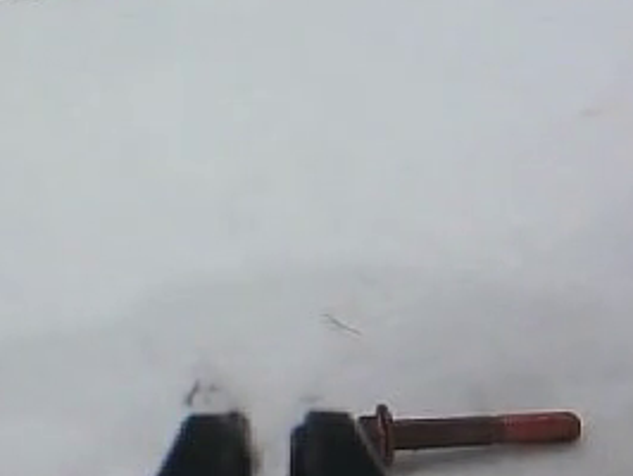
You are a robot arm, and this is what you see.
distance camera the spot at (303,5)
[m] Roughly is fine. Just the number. 0.70
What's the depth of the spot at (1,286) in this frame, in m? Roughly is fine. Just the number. 0.47
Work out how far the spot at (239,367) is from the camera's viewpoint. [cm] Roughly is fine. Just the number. 43
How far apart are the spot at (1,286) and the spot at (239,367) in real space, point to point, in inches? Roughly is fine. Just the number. 4
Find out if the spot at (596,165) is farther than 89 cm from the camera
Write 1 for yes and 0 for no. 0
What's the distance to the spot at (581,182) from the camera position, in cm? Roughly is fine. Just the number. 53
